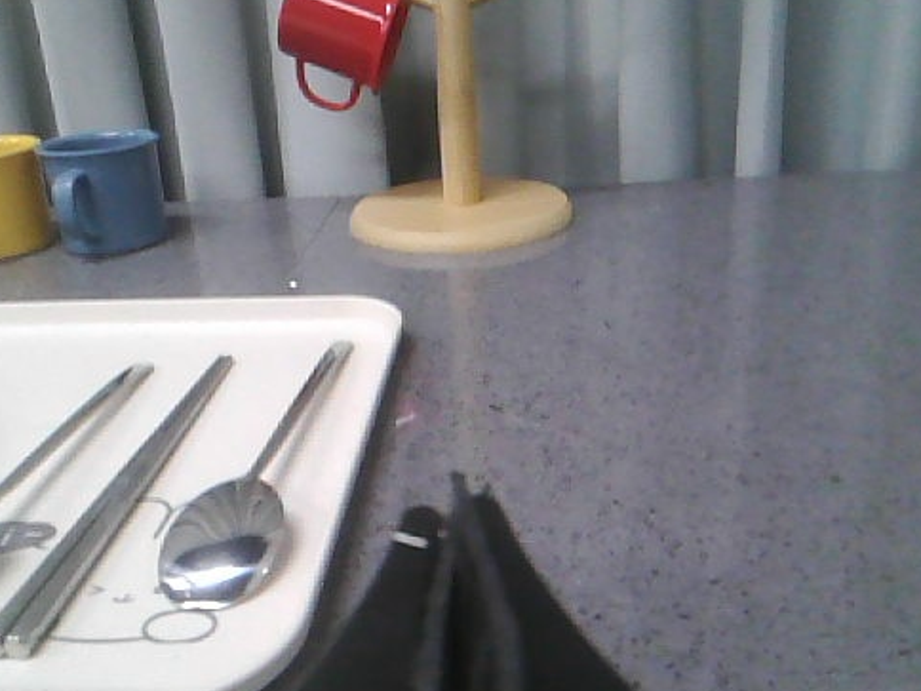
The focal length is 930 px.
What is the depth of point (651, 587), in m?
0.266
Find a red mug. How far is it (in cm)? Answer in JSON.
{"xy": [343, 14], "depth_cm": 56.1}
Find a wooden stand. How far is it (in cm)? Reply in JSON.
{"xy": [463, 214], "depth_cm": 60.9}
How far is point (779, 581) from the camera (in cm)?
26.5
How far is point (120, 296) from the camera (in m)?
0.533
